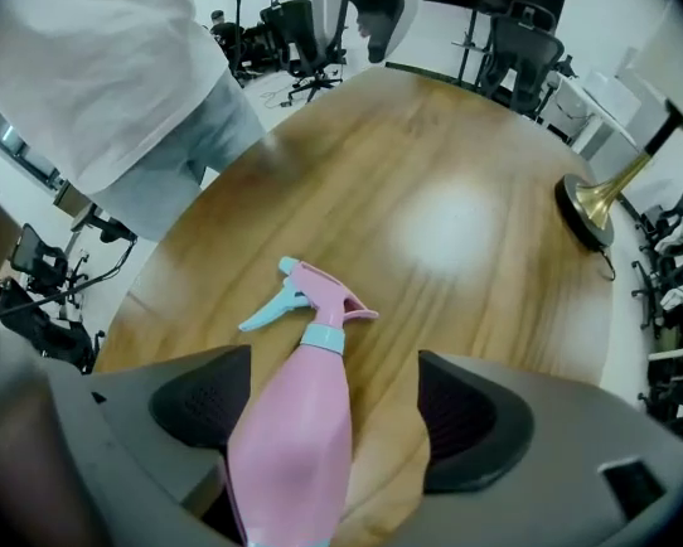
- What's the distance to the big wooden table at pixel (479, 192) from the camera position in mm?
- 213 millimeters.
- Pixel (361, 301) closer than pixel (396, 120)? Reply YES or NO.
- YES.
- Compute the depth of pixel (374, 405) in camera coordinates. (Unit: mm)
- 155 millimeters.
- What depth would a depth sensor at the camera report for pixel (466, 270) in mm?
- 185 millimeters.
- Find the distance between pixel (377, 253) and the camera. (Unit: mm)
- 196 millimeters.
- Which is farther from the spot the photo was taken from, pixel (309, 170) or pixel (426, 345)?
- Pixel (309, 170).
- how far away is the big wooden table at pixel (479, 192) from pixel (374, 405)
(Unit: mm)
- 279 millimeters.
